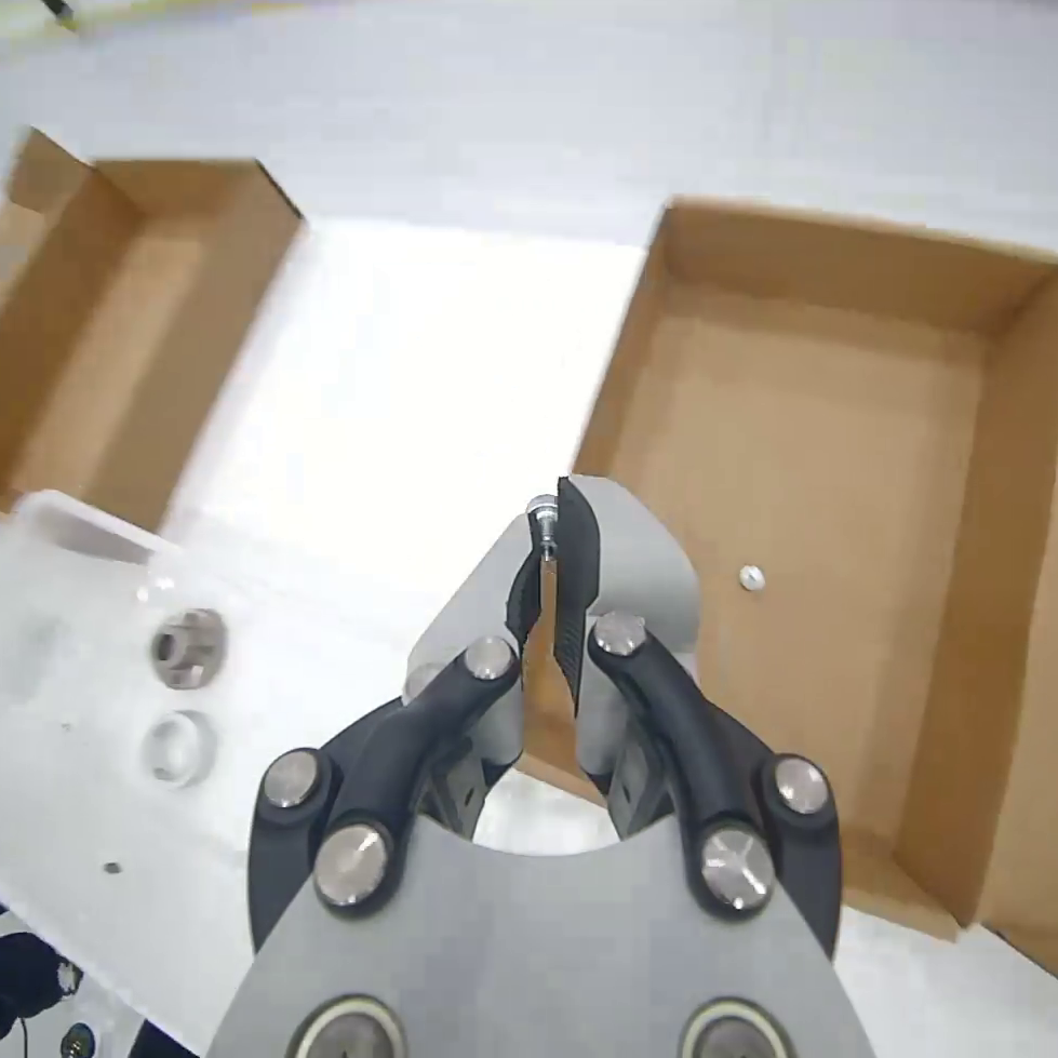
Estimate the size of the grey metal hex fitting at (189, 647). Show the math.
Real size ≈ 5.1 cm
Edge pixels: (177, 615), (204, 685)
Size in the image = √((204 − 177)² + (685 − 615)²) = 75 px
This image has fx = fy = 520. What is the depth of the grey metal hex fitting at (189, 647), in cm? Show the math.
Distance from the camera = focal length × real size ÷ size in the image = 520 × 5.1 ÷ 75 = 35.4 cm
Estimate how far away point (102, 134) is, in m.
1.490
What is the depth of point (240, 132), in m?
1.333
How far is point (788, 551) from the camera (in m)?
0.300
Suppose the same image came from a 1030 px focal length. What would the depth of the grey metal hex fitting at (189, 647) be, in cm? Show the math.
Distance from the camera = focal length × real size ÷ size in the image = 1030 × 5.1 ÷ 75 = 70.0 cm
